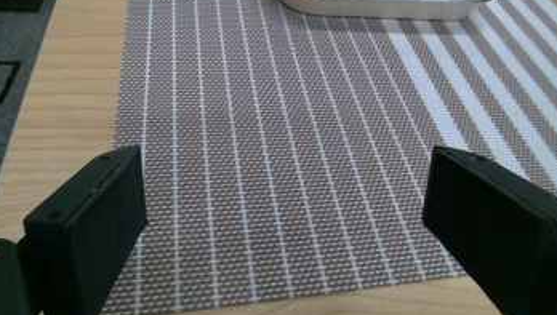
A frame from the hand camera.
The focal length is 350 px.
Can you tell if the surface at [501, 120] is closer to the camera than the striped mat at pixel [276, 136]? No
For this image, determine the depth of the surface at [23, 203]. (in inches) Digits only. 4.8
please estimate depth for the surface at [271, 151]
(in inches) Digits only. 6.0
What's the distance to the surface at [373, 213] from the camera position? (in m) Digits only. 0.145
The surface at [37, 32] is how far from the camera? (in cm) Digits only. 102.0
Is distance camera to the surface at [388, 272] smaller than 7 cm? No
